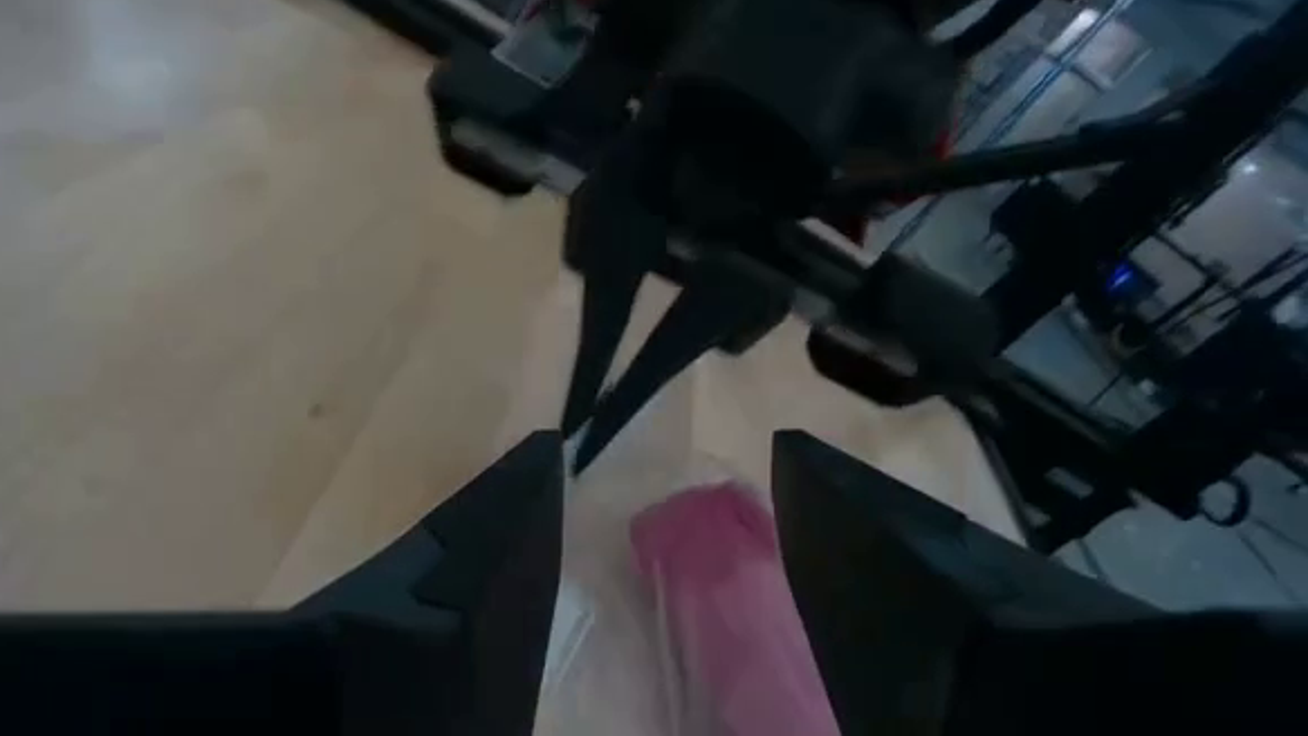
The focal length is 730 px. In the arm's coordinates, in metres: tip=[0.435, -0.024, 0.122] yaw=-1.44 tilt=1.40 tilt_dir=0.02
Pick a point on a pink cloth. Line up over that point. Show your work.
Pink cloth: pixel (701, 535)
Going straight down, the gripper lands: below the image
Offset right in the image ~ 0.103 m
Offset up in the image ~ 0.122 m
Image right, in the arm's axes = (cos(yaw), sin(yaw)) = (cos(-1.44), sin(-1.44)) = (0.130, -0.991)
Image up, in the arm's axes = (-sin(yaw), cos(yaw)) = (0.991, 0.130)
Move = offset right * image right + offset up * image up = 0.103 * (0.130, -0.991) + 0.122 * (0.991, 0.130) = (0.134, -0.086) m
Goal = tip + move = (0.435, -0.024) + (0.134, -0.086) = (0.569, -0.110) m
Distance to move = sqrt(0.134**2 + (-0.086)**2) = 0.159 m
Lined up before the move (within 0.02 m)? 0.159 >= 0.02, so no
